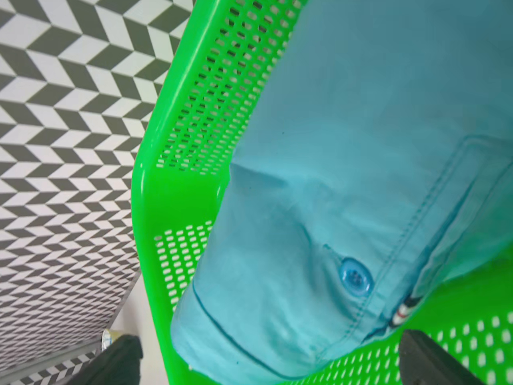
**How far are the tips of the gripper jaws from the cloth at column 351, row 140?**
8 cm.

